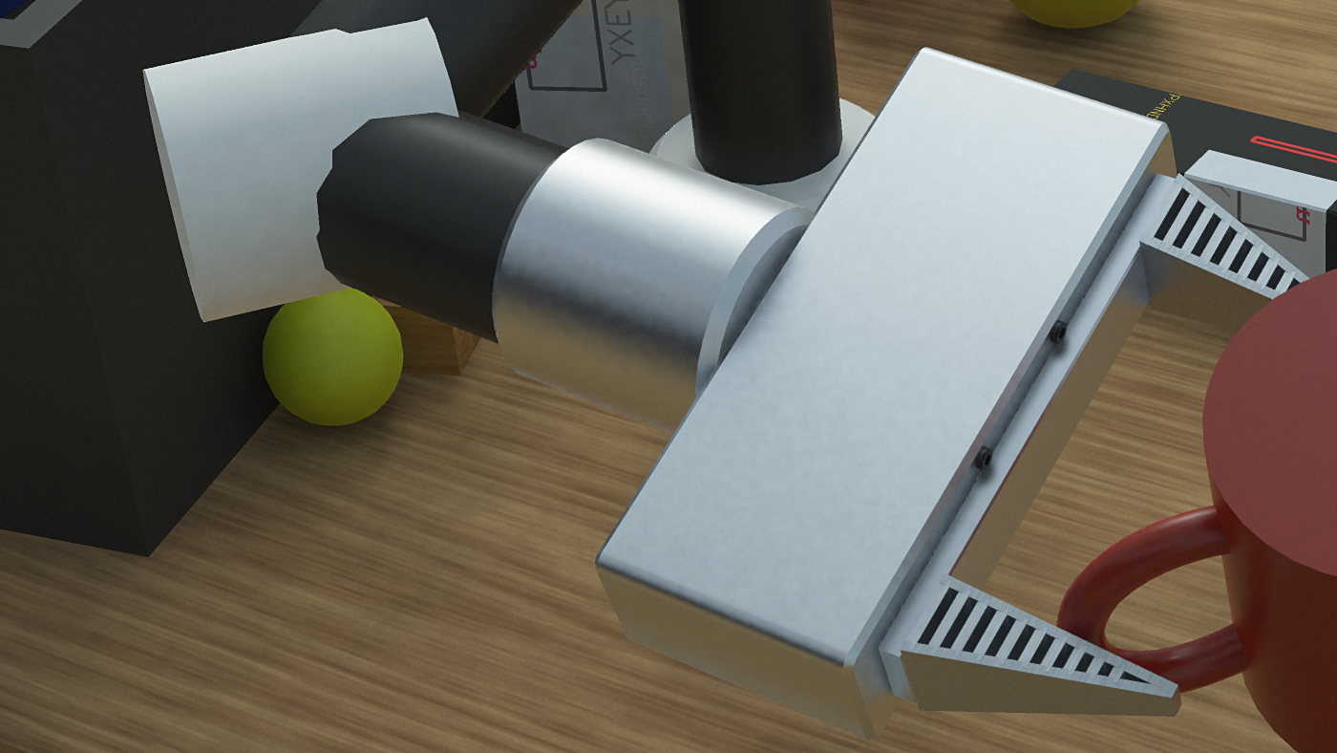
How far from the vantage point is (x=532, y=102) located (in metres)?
1.17

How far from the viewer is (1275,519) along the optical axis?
65.3 cm

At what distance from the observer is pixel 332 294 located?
1037 mm

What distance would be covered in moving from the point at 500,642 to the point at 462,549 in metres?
0.05

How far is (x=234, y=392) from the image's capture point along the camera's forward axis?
1.04 meters

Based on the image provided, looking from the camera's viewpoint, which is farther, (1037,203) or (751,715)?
(751,715)

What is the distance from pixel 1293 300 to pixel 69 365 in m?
0.42

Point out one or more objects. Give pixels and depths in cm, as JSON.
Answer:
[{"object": "mug", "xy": [1253, 526], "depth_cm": 65.4}]

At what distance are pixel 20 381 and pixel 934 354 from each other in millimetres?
360

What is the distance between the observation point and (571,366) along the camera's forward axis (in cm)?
75.4

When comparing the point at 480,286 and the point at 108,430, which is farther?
the point at 108,430

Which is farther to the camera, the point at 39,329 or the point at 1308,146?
the point at 1308,146

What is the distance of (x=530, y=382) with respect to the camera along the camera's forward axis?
1.06 m

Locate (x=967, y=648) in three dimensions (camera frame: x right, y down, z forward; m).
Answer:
(0.060, 0.055, 0.691)

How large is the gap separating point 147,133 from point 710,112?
7.45 inches

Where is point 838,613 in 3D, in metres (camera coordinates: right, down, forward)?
(0.034, 0.048, 0.692)

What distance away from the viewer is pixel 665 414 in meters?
0.75

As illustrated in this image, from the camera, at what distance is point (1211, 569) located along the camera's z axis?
37.47 inches
